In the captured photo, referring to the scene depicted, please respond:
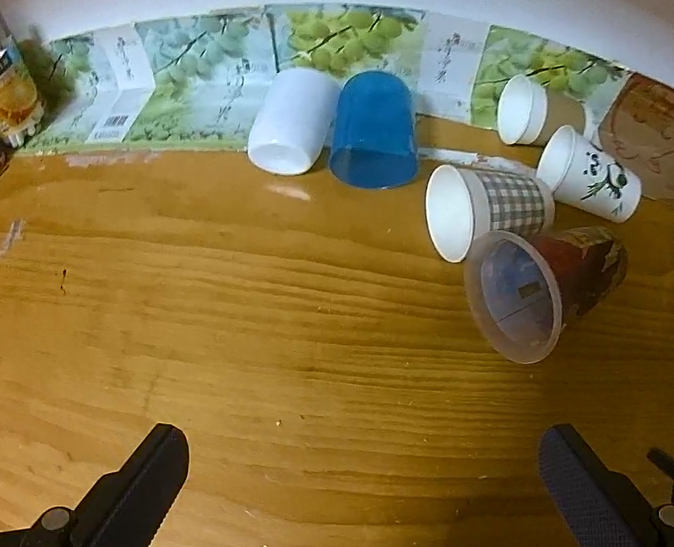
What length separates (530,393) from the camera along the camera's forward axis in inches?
10.68

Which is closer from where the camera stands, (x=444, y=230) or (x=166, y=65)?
(x=444, y=230)

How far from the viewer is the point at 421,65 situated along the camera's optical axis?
15.19 inches

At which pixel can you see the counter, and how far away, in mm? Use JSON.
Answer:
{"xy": [222, 364], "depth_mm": 287}

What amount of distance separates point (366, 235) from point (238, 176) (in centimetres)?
13.1

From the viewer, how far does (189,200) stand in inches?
14.10

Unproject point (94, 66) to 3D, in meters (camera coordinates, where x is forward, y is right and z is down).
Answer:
(0.417, -0.304, -0.265)

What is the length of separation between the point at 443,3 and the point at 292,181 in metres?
0.218

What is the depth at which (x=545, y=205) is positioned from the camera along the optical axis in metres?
0.288

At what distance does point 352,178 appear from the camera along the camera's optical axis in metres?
0.350

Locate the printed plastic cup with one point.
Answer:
(547, 289)

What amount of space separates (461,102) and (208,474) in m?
0.419

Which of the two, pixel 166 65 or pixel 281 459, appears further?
pixel 166 65

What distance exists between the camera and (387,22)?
0.348 metres

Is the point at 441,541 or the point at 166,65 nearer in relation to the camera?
the point at 441,541

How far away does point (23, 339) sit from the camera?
29.8cm

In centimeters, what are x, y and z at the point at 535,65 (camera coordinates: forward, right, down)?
(35.0, 19.4, -21.3)

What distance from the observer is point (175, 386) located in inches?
11.01

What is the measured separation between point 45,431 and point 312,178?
313 millimetres
